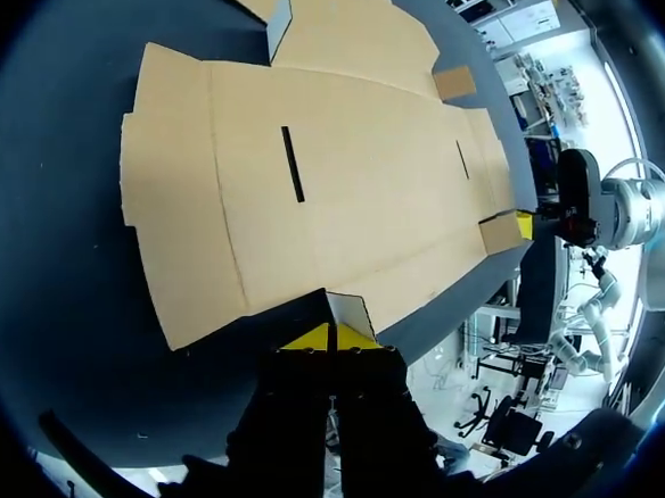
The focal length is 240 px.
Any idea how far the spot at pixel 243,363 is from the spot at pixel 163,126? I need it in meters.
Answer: 0.124 m.
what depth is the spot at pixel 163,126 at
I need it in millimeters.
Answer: 84 mm.
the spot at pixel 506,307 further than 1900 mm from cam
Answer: No.
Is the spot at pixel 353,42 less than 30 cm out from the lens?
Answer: Yes.
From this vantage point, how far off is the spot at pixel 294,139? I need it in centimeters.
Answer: 12.0 cm.
